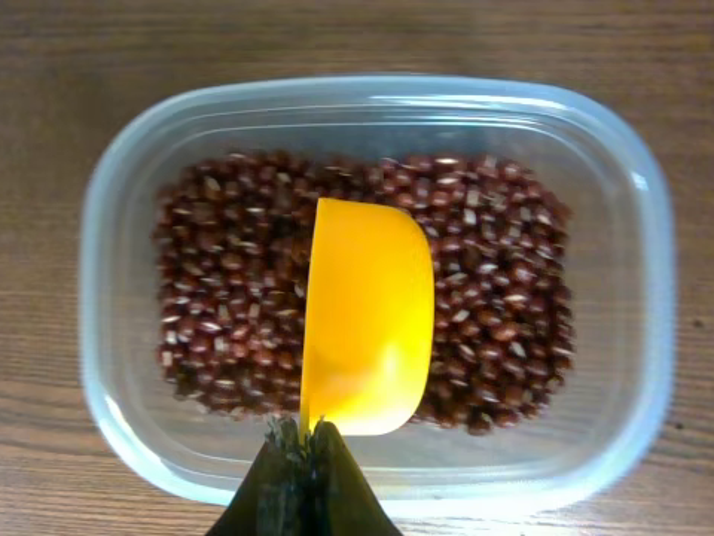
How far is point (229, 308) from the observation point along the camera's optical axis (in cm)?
15.3

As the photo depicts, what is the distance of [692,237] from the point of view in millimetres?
216

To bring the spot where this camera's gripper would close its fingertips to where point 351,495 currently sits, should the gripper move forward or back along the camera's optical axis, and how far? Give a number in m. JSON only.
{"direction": "back", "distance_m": 0.030}

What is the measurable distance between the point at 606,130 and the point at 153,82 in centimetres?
17.7

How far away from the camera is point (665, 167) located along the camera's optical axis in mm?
216

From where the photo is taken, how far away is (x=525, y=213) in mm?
167

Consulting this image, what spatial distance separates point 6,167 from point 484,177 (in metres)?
0.202

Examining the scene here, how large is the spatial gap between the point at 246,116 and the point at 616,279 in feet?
0.380

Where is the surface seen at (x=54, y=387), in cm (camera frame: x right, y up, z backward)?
(-13.2, -5.2, -19.8)

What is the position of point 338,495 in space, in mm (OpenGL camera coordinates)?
(-3, -30, -64)

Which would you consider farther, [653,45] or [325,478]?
[653,45]

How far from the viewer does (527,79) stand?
0.699 feet

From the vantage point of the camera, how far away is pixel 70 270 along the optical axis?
0.658 feet

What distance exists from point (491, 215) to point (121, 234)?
0.117 m

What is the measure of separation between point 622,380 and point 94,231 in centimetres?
15.2

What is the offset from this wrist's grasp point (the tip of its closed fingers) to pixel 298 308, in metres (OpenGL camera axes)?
(-0.010, 0.022, -0.059)

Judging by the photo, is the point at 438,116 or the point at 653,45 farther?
the point at 653,45

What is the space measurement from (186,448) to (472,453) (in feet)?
0.296

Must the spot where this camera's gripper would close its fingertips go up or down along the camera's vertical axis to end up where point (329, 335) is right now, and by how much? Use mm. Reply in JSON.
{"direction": "up", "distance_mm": 20}

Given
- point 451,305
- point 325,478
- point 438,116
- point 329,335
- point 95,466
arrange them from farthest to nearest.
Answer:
point 95,466 → point 451,305 → point 438,116 → point 329,335 → point 325,478

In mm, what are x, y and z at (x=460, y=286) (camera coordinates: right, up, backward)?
(34, -6, -167)

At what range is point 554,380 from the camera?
0.162 metres

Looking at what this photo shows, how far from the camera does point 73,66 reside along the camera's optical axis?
20.4cm

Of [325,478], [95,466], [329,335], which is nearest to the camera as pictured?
[325,478]

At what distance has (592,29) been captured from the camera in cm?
21.6

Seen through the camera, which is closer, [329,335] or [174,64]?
[329,335]

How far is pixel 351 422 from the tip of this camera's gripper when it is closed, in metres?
0.016
